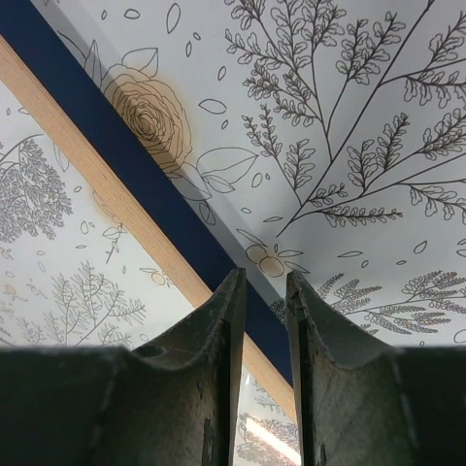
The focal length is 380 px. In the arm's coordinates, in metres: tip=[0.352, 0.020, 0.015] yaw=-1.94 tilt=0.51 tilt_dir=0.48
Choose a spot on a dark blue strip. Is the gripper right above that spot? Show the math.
Dark blue strip: at (17, 19)
Going straight down, the gripper lands at: (270, 270)
Gap right in the image ≈ -0.086 m
Gap up in the image ≈ 0.088 m
Image right, in the arm's axes = (cos(yaw), sin(yaw)) = (cos(-1.94), sin(-1.94)) = (-0.361, -0.933)
Image up, in the arm's axes = (-sin(yaw), cos(yaw)) = (0.933, -0.361)
Move = gap right × image right + gap up × image up = -0.086 × (-0.361, -0.933) + 0.088 × (0.933, -0.361) = (0.113, 0.048) m
Goal = tip + move = (0.352, 0.020) + (0.113, 0.048) = (0.465, 0.068) m
Distance to move = √(0.113² + 0.048²) = 0.123 m
Lined up (within 0.02 m)? 0.123 ≥ 0.02, so no
